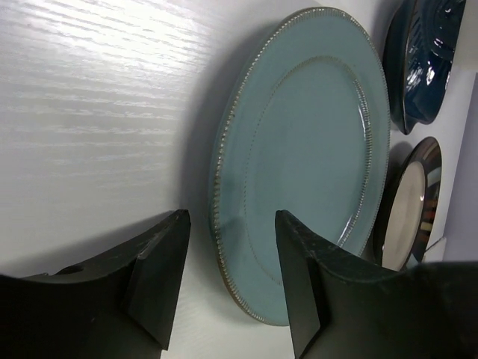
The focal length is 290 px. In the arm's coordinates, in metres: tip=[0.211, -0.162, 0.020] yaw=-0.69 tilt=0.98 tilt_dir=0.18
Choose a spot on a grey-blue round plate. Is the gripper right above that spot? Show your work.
Grey-blue round plate: pixel (314, 149)
Going straight down, the gripper lands at: (227, 214)
Offset right in the picture ≈ 0.092 m
Offset up in the picture ≈ 0.027 m
Picture right, in the arm's axes = (cos(yaw), sin(yaw)) = (cos(-0.69), sin(-0.69)) = (0.771, -0.637)
Picture up, in the arm's axes = (-sin(yaw), cos(yaw)) = (0.637, 0.771)
Move = offset right × picture right + offset up × picture up = 0.092 × (0.771, -0.637) + 0.027 × (0.637, 0.771) = (0.088, -0.038) m
Goal = tip + move = (0.211, -0.162) + (0.088, -0.038) = (0.299, -0.200) m
Length of the move = √(0.088² + (-0.038)²) = 0.096 m
Lined up (within 0.02 m)? 0.096 ≥ 0.02, so no
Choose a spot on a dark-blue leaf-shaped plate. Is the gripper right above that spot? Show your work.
Dark-blue leaf-shaped plate: pixel (426, 60)
Going straight down, the gripper lands at: (227, 214)
Offset right in the picture ≈ 0.301 m
Offset up in the picture ≈ 0.115 m
Picture right, in the arm's axes = (cos(yaw), sin(yaw)) = (cos(-0.69), sin(-0.69)) = (0.771, -0.637)
Picture up, in the arm's axes = (-sin(yaw), cos(yaw)) = (0.637, 0.771)
Move = offset right × picture right + offset up × picture up = 0.301 × (0.771, -0.637) + 0.115 × (0.637, 0.771) = (0.305, -0.103) m
Goal = tip + move = (0.211, -0.162) + (0.305, -0.103) = (0.516, -0.265) m
Length of the move = √(0.305² + (-0.103)²) = 0.322 m
Lined up (within 0.02 m)? 0.322 ≥ 0.02, so no
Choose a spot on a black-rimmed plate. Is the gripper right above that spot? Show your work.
Black-rimmed plate: pixel (411, 209)
Going straight down, the gripper lands at: (227, 214)
Offset right in the picture ≈ 0.360 m
Offset up in the picture ≈ -0.078 m
Picture right, in the arm's axes = (cos(yaw), sin(yaw)) = (cos(-0.69), sin(-0.69)) = (0.771, -0.637)
Picture up, in the arm's axes = (-sin(yaw), cos(yaw)) = (0.637, 0.771)
Move = offset right × picture right + offset up × picture up = 0.360 × (0.771, -0.637) + (-0.078) × (0.637, 0.771) = (0.228, -0.289) m
Goal = tip + move = (0.211, -0.162) + (0.228, -0.289) = (0.439, -0.451) m
Length of the move = √(0.228² + (-0.289)²) = 0.368 m
Lined up (within 0.02 m)? 0.368 ≥ 0.02, so no
